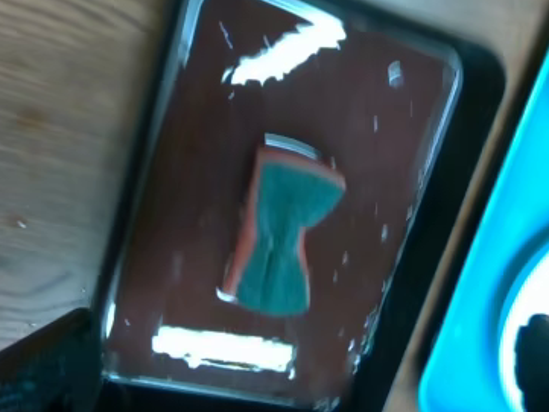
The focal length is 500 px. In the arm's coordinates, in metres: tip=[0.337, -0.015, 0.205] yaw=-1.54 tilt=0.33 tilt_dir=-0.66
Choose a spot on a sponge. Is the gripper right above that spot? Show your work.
Sponge: at (297, 189)
Going straight down, the gripper lands at: (234, 147)
Offset right in the image ≈ 0.034 m
Offset up in the image ≈ -0.021 m
Image right, in the arm's axes = (cos(yaw), sin(yaw)) = (cos(-1.54), sin(-1.54)) = (0.031, -1.000)
Image up, in the arm's axes = (-sin(yaw), cos(yaw)) = (1.000, 0.031)
Move = offset right × image right + offset up × image up = 0.034 × (0.031, -1.000) + (-0.021) × (1.000, 0.031) = (-0.020, -0.035) m
Target = tip + move = (0.337, -0.015) + (-0.020, -0.035) = (0.317, -0.050) m
Distance to move = √((-0.020)² + (-0.035)²) = 0.040 m
Lined up (within 0.02 m)? 0.040 ≥ 0.02, so no
